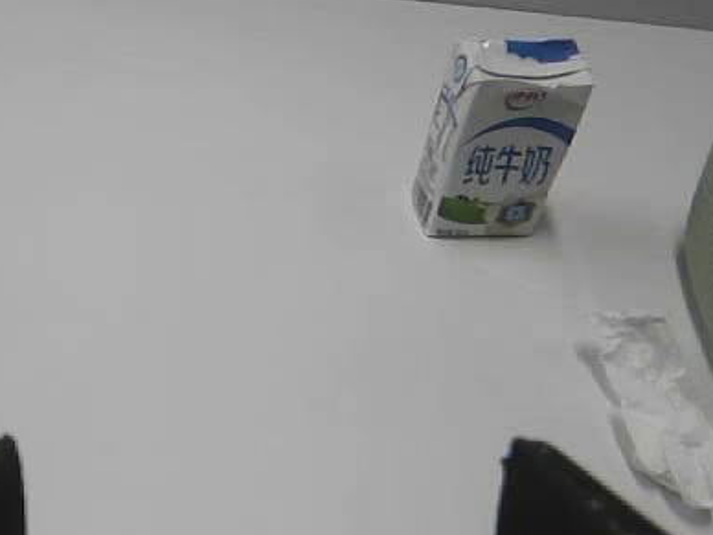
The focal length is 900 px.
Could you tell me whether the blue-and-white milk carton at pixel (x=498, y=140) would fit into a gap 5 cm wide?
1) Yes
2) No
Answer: 2
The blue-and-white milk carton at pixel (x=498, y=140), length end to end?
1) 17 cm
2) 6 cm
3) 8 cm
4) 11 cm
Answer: 4
